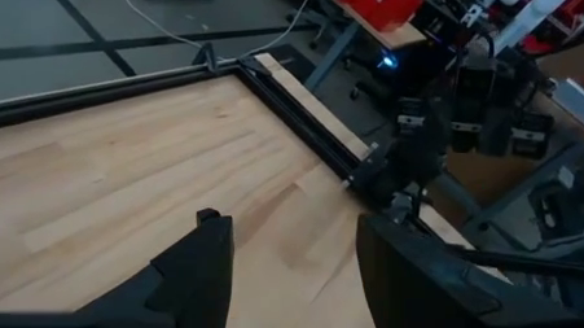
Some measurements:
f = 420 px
(1) Any idea how far point (x=530, y=73) is from the black rail located at (x=104, y=86) in mm? Tell me briefly.
Solution: About 586 millimetres apart.
(2) In this photo, does point (x=100, y=219) lie less than 300 millimetres from the point the shot was taken from?
Solution: no
(3) Point (x=174, y=97) — depth in mm? Tell me briefly.
Solution: It's about 677 millimetres away.
